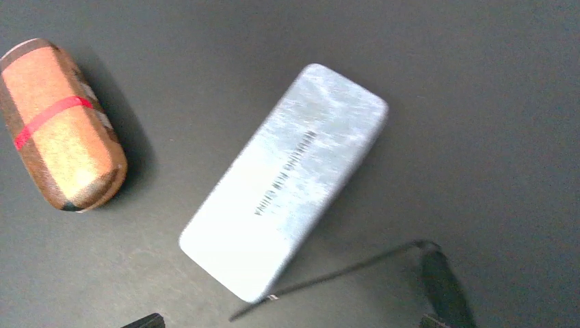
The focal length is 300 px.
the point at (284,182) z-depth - 7.6 inches
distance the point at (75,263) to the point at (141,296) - 2.4 inches
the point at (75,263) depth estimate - 8.9 inches
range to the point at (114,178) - 8.5 inches
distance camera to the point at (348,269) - 8.1 inches
